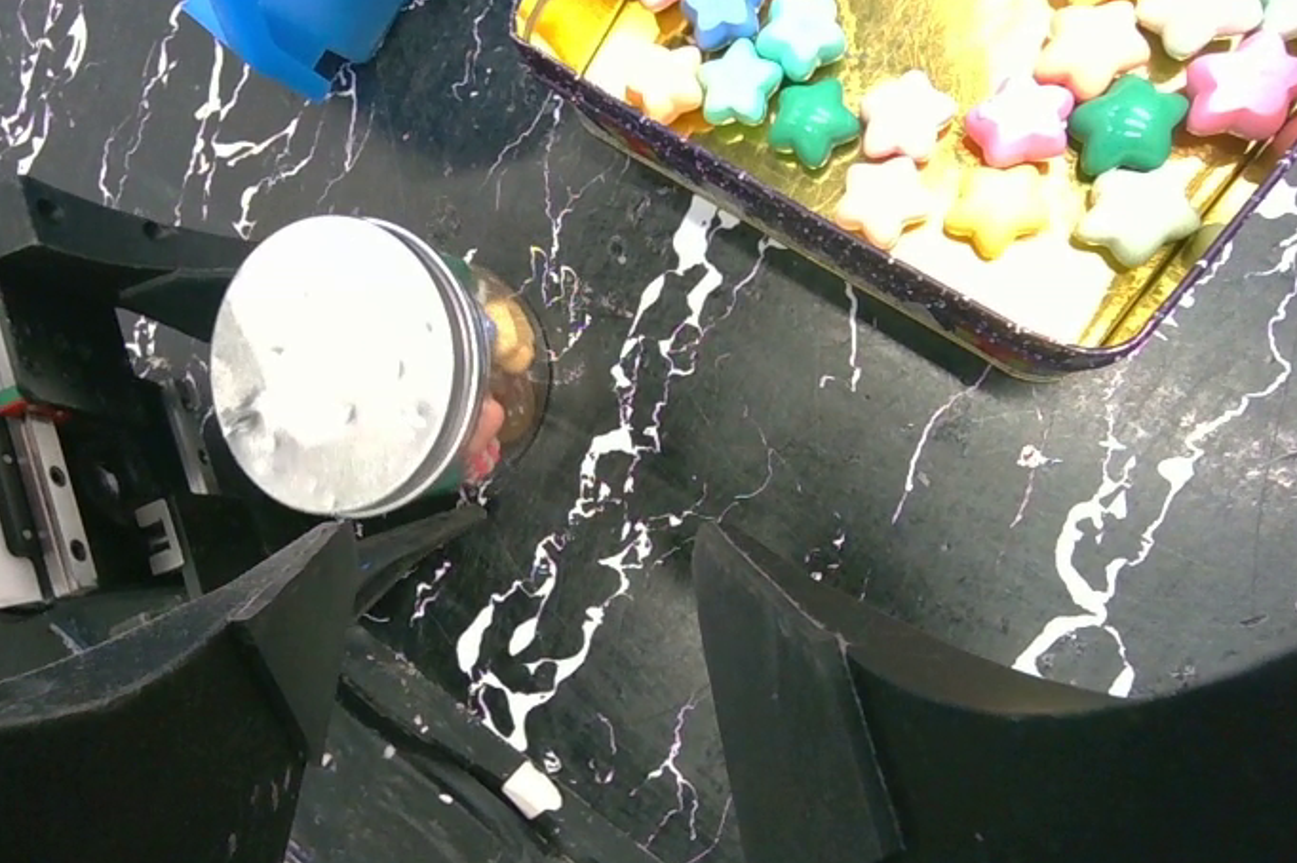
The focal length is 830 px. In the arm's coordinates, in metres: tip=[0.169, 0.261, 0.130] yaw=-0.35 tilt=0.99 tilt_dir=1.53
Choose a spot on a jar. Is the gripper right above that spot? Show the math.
Jar: at (379, 371)
Spot straight below the gripper: (679, 512)
Offset right in the image ≈ -0.061 m
Offset up in the image ≈ 0.039 m
Image right, in the arm's axes = (cos(yaw), sin(yaw)) = (cos(-0.35), sin(-0.35)) = (0.939, -0.343)
Image up, in the arm's axes = (-sin(yaw), cos(yaw)) = (0.343, 0.939)
Move = offset right × image right + offset up × image up = -0.061 × (0.939, -0.343) + 0.039 × (0.343, 0.939) = (-0.044, 0.058) m
Goal = tip + move = (0.169, 0.261) + (-0.044, 0.058) = (0.125, 0.319) m
Distance to move = √((-0.044)² + 0.058²) = 0.073 m
Lined up (within 0.02 m)? 0.073 ≥ 0.02, so no
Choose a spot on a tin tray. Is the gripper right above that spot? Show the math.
Tin tray: at (1050, 308)
Spot straight below the gripper: (679, 512)
Offset right in the image ≈ 0.101 m
Offset up in the image ≈ 0.054 m
Image right, in the arm's axes = (cos(yaw), sin(yaw)) = (cos(-0.35), sin(-0.35)) = (0.939, -0.343)
Image up, in the arm's axes = (-sin(yaw), cos(yaw)) = (0.343, 0.939)
Move = offset right × image right + offset up × image up = 0.101 × (0.939, -0.343) + 0.054 × (0.343, 0.939) = (0.113, 0.016) m
Goal = tip + move = (0.169, 0.261) + (0.113, 0.016) = (0.282, 0.277) m
Distance to move = √(0.113² + 0.016²) = 0.114 m
Lined up (within 0.02 m)? 0.114 ≥ 0.02, so no
